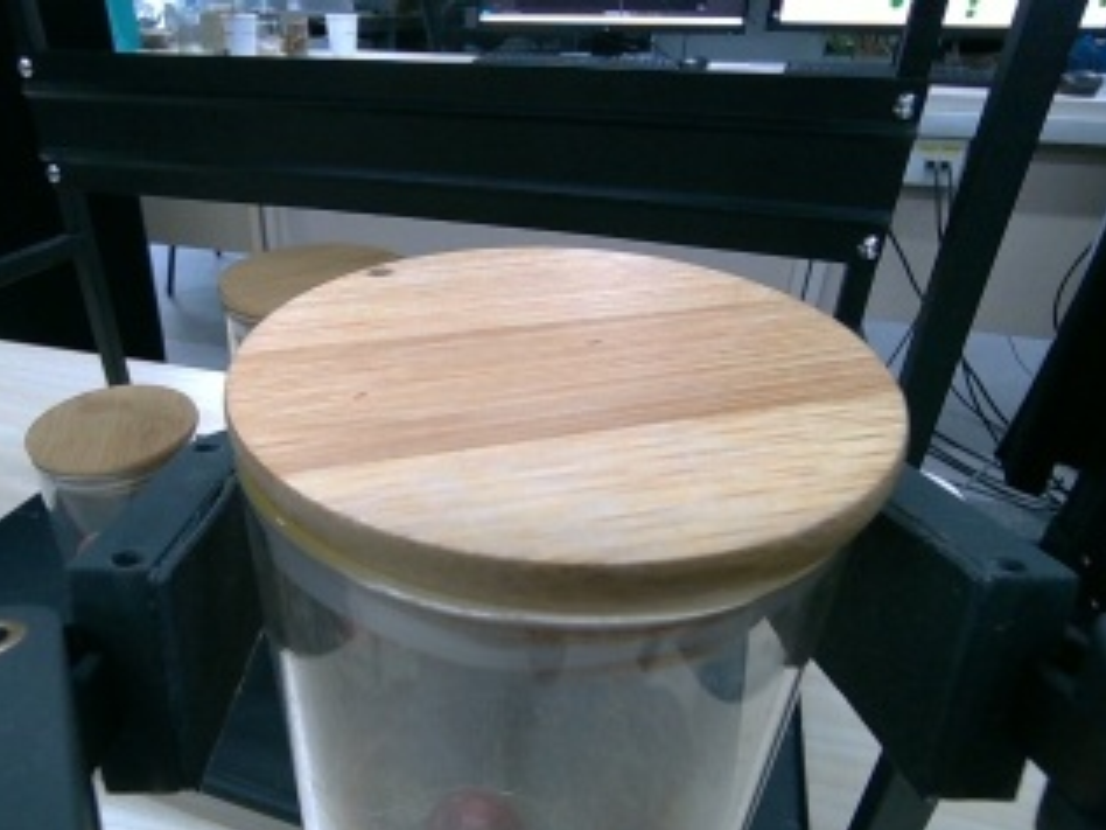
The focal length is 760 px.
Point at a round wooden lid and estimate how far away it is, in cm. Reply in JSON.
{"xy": [561, 432], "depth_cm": 6.3}
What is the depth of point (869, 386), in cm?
7.0
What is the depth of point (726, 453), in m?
0.06
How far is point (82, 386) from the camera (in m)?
0.56
